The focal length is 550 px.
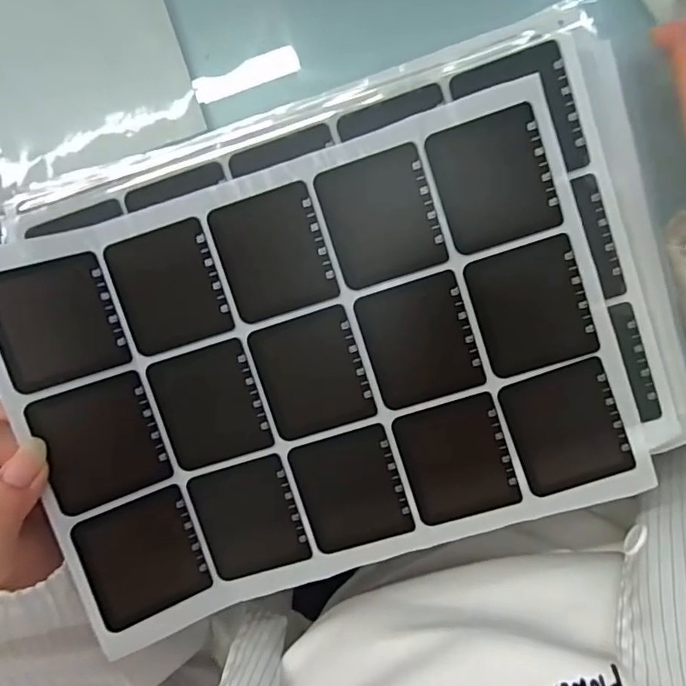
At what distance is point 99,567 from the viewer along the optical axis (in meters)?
0.266

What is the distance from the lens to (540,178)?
0.772 ft

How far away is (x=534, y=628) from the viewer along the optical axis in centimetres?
25.3

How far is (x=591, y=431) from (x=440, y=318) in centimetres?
8.7

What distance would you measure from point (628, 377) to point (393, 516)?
12.7 cm

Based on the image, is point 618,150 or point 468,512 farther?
point 468,512

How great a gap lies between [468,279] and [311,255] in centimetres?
7.3

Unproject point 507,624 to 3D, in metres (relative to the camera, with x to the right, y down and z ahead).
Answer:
(0.081, 0.136, 0.262)

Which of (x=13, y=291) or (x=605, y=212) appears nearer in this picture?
(x=605, y=212)

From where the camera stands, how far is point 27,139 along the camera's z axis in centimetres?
45.6

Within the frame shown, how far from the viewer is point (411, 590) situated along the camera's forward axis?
311 mm

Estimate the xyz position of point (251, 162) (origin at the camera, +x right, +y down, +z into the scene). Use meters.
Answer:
(-0.040, -0.083, 0.254)

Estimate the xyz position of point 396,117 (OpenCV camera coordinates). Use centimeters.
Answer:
(2.5, -10.1, 24.3)

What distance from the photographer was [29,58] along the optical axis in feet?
1.426

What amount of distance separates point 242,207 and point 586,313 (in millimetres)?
164

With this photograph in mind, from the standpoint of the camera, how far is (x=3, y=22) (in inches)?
15.91

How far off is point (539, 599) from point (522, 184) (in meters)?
0.203

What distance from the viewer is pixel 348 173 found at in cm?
24.7

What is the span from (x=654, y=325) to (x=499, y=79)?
5.10 inches

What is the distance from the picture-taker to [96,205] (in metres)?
0.266
